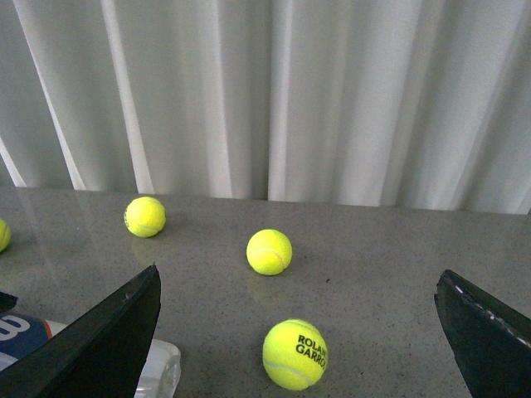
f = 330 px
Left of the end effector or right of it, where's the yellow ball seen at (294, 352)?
Right.

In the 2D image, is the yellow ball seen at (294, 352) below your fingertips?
Yes.

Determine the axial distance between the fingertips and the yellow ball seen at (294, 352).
5.1 in.

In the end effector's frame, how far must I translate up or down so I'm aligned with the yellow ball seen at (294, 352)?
8.6 in down.

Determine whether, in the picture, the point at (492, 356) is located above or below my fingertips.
Below.

